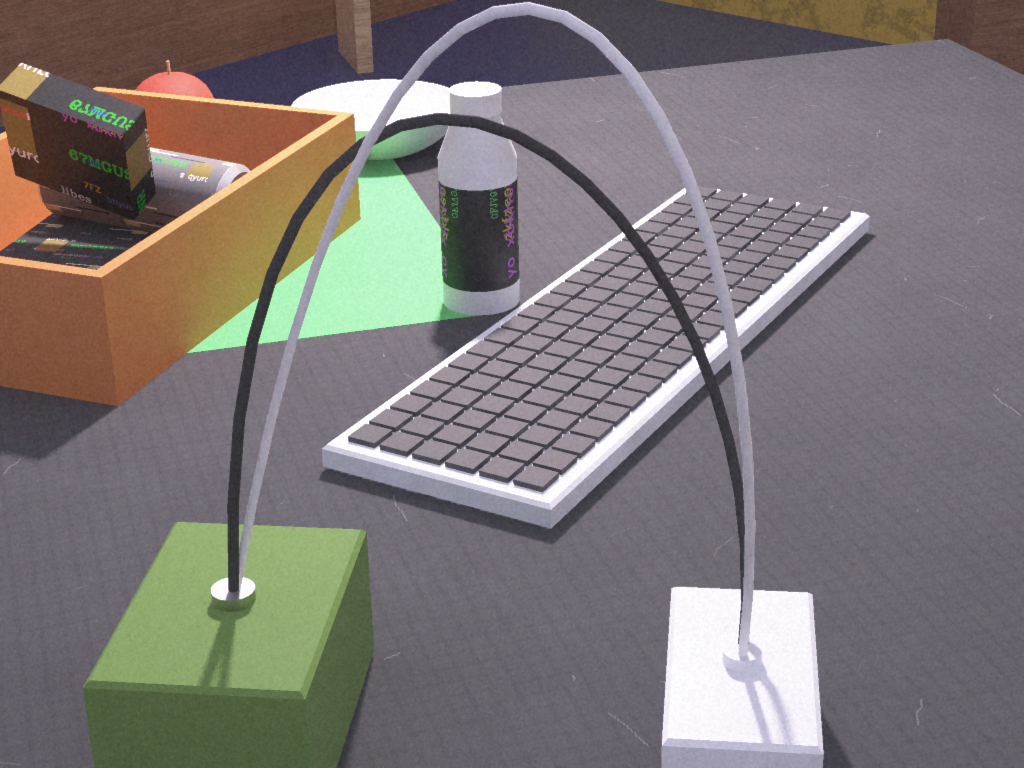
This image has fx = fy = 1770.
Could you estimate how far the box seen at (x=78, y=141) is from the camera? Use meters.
about 1.043 m

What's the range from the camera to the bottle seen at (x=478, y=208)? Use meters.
about 1.028 m

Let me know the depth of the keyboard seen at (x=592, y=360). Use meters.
about 0.958 m

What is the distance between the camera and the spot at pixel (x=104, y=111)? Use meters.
about 1.033 m

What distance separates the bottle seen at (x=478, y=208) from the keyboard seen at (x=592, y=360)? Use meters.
about 0.129 m

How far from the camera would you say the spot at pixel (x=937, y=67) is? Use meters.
about 1.512 m

